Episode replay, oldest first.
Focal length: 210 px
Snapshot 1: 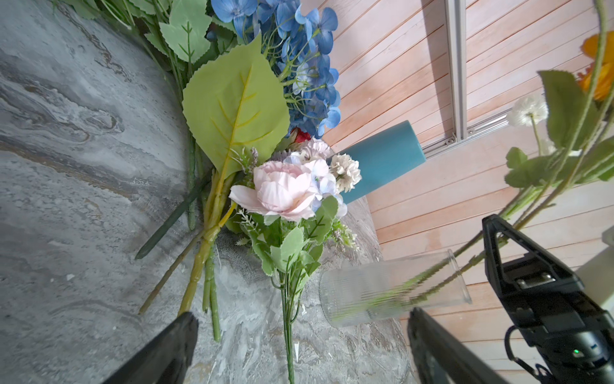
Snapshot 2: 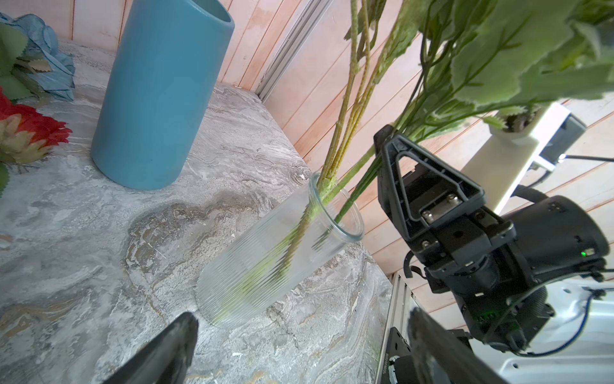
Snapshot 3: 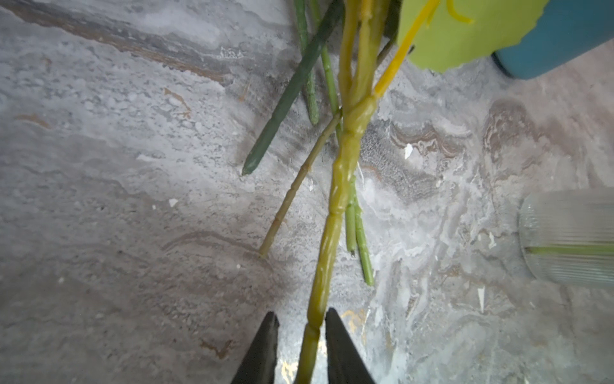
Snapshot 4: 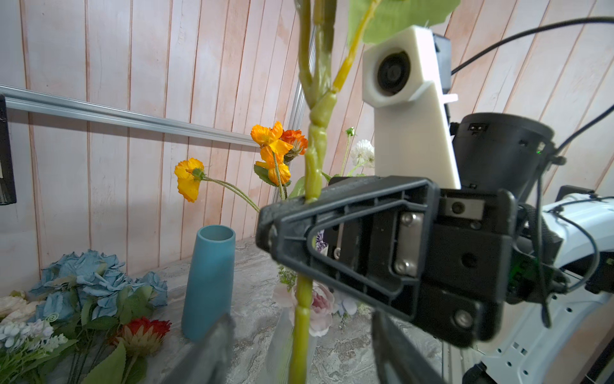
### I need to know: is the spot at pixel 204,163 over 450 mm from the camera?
Yes

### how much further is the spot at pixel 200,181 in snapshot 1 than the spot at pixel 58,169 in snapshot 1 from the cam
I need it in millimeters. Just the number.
73

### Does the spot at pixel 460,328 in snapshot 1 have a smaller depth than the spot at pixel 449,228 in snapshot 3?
No

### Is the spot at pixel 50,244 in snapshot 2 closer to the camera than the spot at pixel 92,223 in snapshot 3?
No

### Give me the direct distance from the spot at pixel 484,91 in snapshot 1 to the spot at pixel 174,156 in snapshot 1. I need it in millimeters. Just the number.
850

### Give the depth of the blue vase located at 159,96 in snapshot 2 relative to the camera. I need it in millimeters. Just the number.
205

